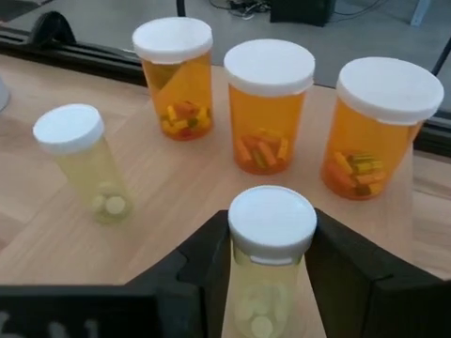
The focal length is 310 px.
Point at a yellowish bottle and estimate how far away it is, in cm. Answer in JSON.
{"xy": [69, 127], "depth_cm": 13.1}
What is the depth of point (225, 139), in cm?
22.5
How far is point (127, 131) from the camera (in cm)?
23.1
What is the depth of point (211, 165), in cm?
20.6
